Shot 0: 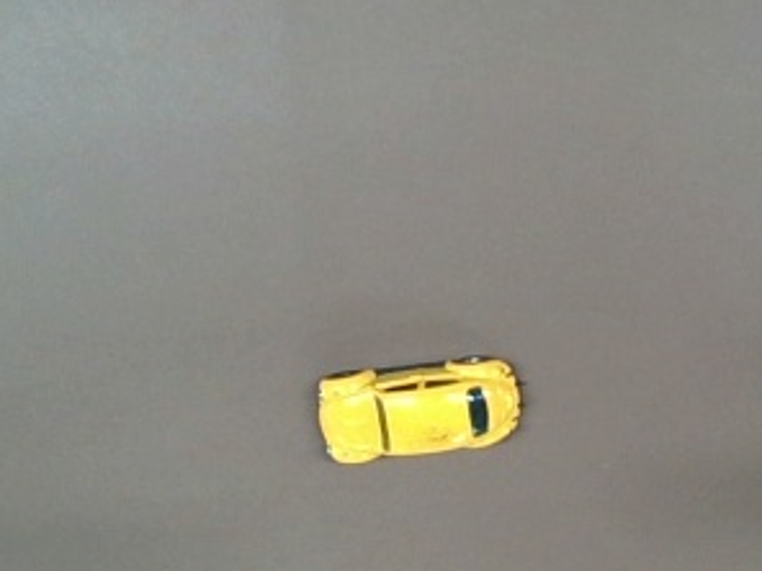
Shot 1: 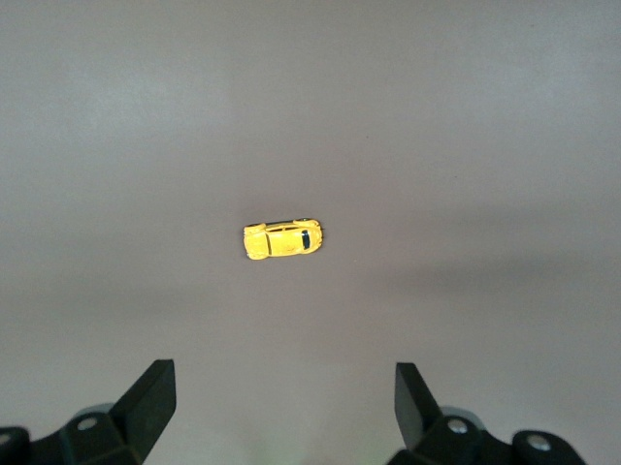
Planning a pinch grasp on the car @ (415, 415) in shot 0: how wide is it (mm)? 45 millimetres
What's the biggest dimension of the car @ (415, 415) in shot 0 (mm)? 106 millimetres
